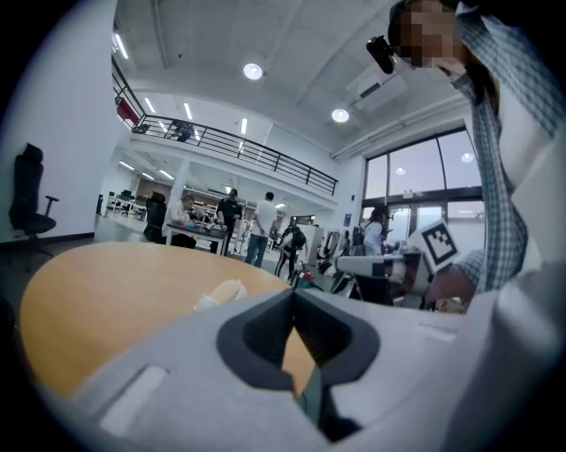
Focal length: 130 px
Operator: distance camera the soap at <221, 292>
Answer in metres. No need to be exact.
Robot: I'd say 0.34 metres.
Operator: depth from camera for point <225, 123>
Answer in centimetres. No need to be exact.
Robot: About 457 centimetres from the camera.
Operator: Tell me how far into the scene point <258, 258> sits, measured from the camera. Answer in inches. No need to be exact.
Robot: 102 inches, roughly.
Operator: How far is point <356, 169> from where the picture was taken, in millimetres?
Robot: Estimated at 4079 millimetres.
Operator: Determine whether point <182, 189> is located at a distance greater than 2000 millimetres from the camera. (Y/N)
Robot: Y
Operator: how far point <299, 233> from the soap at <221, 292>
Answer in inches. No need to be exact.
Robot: About 77 inches.
